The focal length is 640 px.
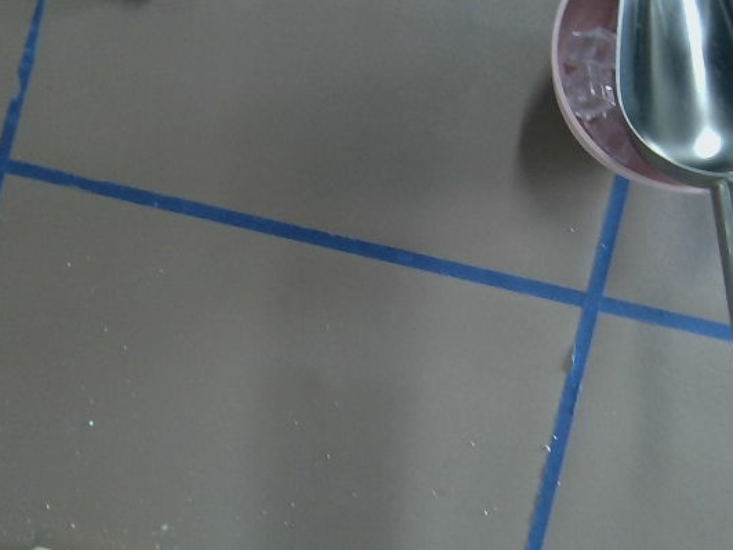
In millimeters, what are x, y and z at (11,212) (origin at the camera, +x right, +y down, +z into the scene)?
(-237, -42, 438)

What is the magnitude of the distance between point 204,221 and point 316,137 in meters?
0.092

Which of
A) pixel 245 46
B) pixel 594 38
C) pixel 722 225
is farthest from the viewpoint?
pixel 245 46

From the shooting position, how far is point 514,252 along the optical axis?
1.308ft

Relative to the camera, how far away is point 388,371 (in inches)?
16.04

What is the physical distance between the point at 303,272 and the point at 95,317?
0.141 meters

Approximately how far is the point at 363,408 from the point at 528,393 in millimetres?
104

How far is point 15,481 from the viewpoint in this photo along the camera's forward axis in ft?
1.432

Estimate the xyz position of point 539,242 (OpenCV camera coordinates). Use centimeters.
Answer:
(10.9, -2.0, 39.7)

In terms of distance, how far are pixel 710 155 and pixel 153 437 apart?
0.366 meters

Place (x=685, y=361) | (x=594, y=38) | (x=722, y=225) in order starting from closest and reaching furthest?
(x=722, y=225) < (x=594, y=38) < (x=685, y=361)

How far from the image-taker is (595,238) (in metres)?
0.393

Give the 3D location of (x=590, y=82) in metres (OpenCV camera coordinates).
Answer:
(0.130, -0.112, 0.363)

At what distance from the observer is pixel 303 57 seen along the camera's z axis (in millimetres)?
416

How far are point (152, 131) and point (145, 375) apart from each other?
0.524 feet

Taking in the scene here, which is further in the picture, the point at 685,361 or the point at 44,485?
the point at 44,485

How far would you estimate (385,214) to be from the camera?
408 mm

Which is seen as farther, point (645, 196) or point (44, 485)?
point (44, 485)

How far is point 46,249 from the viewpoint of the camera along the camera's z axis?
435 mm

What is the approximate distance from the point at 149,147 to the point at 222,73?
0.068m

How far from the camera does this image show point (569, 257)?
1.295 ft

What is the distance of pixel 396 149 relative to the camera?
16.05 inches
